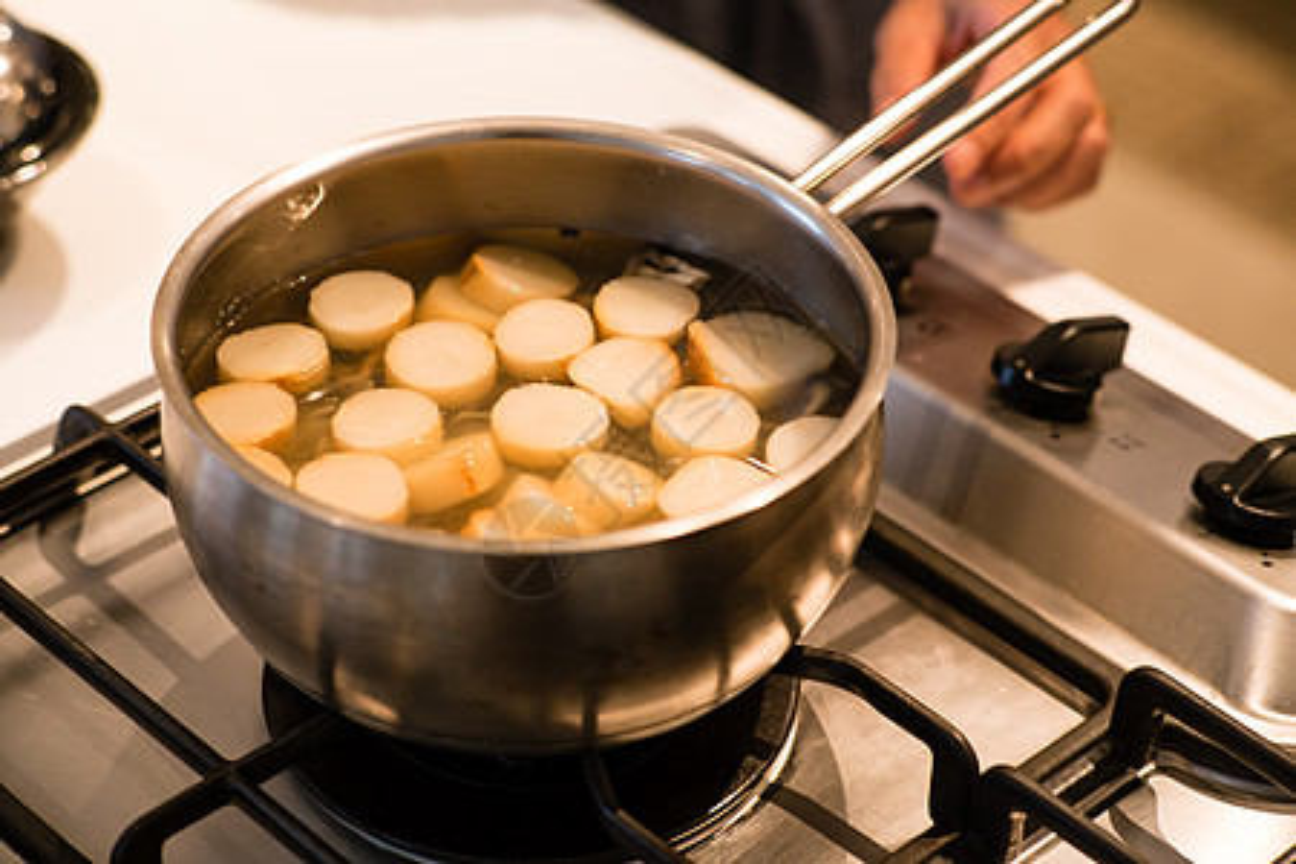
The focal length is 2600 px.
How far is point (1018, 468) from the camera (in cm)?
78.5
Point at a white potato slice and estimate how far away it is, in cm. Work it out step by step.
Pixel: (756, 355)
Opposite edges: (689, 347), (830, 364)
Apparent size = √((830 - 689)² + (364 - 347)²) = 142 px
Actual size ≈ 4.0 cm
Distance from the camera = focal length × actual size / apparent size = 2600 × 4.0 / 142 = 73.2 cm
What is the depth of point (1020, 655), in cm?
74.4
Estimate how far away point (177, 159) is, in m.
0.93
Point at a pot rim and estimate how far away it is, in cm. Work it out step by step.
Pixel: (551, 133)
Opposite edges: (154, 312), (891, 324)
Apparent size = √((891 - 154)² + (324 - 312)²) = 737 px
Actual size ≈ 19.1 cm
Distance from the camera = focal length × actual size / apparent size = 2600 × 19.1 / 737 = 67.4 cm
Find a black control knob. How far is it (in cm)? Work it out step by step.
Pixel: (1061, 367)
Opposite edges: (1006, 396), (1127, 329)
Apparent size = √((1127 - 1006)² + (396 - 329)²) = 138 px
Actual size ≈ 4.2 cm
Distance from the camera = focal length × actual size / apparent size = 2600 × 4.2 / 138 = 79.1 cm
